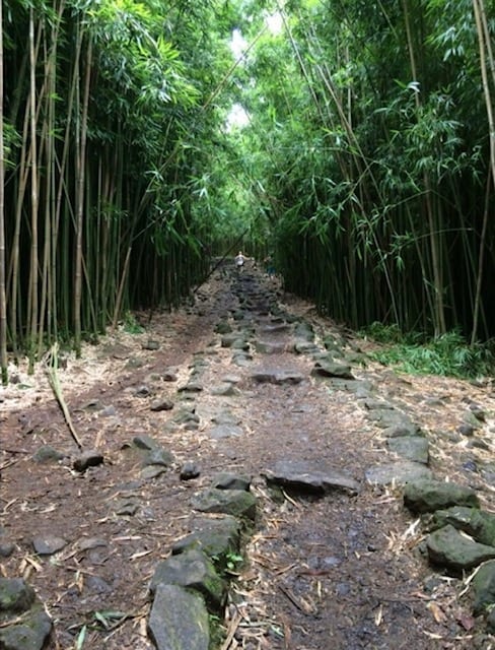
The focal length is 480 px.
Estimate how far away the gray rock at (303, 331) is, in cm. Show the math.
Endpoints: (294, 332), (314, 332)
Actual size ~ 19.7 cm
Size in pixels = 314 - 294 = 20 px
Depth = focal length * actual size / size in pixels = 480 * 19.7 / 20 = 472.8 cm
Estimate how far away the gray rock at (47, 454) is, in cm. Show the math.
Endpoints: (33, 455), (64, 455)
Actual size ~ 12.3 cm
Size in pixels = 64 - 33 = 31 px
Depth = focal length * actual size / size in pixels = 480 * 12.3 / 31 = 190.5 cm
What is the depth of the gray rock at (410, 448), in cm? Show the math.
Endpoints: (387, 442), (429, 452)
Actual size ~ 17.8 cm
Size in pixels = sqrt((429 - 387)**2 + (452 - 442)**2) = 43 px
Depth = focal length * actual size / size in pixels = 480 * 17.8 / 43 = 198.7 cm
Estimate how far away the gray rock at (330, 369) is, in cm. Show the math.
Endpoints: (312, 371), (353, 376)
Actual size ~ 26.5 cm
Size in pixels = sqrt((353 - 312)**2 + (376 - 371)**2) = 41 px
Depth = focal length * actual size / size in pixels = 480 * 26.5 / 41 = 310.2 cm
